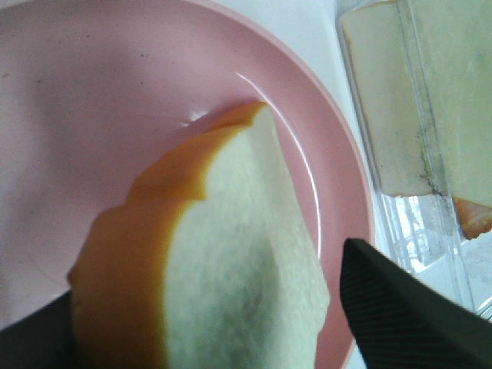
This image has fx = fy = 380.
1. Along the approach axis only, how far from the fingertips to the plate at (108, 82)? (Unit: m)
The plate at (108, 82) is 0.054 m ahead.
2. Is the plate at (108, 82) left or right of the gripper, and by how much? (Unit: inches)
Just about 2.1 in left.
